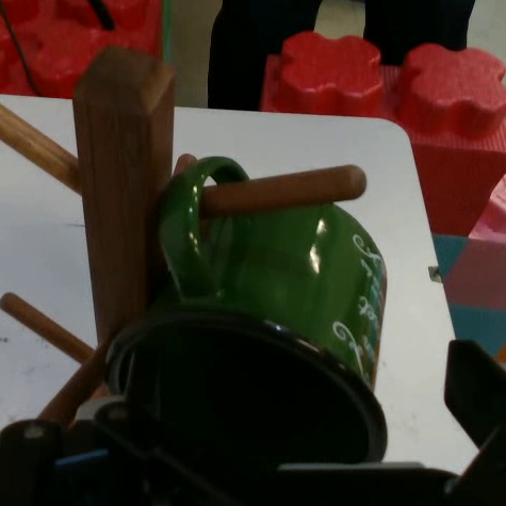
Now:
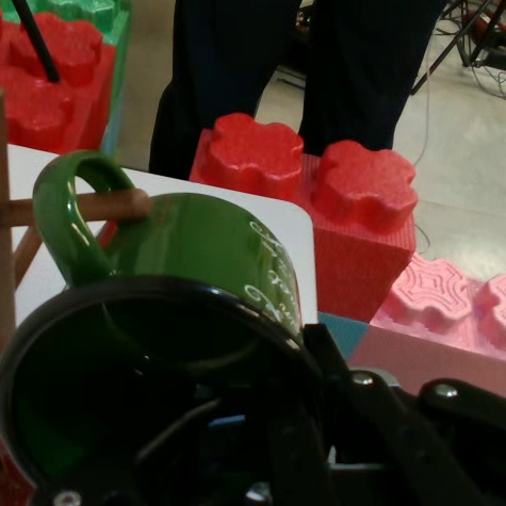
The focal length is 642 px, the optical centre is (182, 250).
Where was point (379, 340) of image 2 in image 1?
[479, 253]
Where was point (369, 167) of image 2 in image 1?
[455, 70]
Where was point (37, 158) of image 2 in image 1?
hidden
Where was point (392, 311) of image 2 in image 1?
[491, 221]
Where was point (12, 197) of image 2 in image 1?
hidden
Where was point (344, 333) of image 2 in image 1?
[440, 252]
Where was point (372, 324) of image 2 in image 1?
[471, 237]
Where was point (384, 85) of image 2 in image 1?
out of view
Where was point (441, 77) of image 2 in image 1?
out of view
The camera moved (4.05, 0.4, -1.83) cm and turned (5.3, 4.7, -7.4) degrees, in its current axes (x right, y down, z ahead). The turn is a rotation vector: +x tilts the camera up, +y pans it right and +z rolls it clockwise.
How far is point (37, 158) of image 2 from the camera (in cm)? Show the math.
Match in image 1: hidden, so can't triangulate
Depth by eye ≈ 67.9 cm
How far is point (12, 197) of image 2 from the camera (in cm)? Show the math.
Match in image 1: hidden, so can't triangulate
Depth by eye ≈ 63.6 cm
